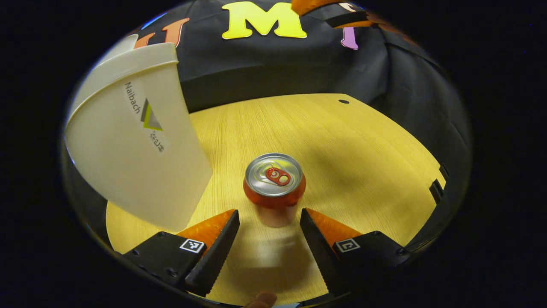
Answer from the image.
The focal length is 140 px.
- Given 14 cm, is the red pop can located at column 274, row 188 nearer the camera than that? Return a boolean.
- True
- Tell me how much more distant the spot at pixel column 181, row 77 is than the spot at pixel column 289, row 168. Answer in cm.
- ~23.4 cm.
- Is distance camera to the wooden desktop located at column 350, row 154 smaller than 12 cm? Return a boolean.
- False
- Verify: the spot at pixel column 339, row 61 has smaller depth from the camera than the spot at pixel column 358, row 95. Return a boolean.
- True
- From where this photo was taken, how far away is the spot at pixel column 318, row 209 in cm?
- ~17.8 cm.
- Along the viewing direction, how far away is the spot at pixel column 218, row 216 in cm?
- ~11.9 cm.
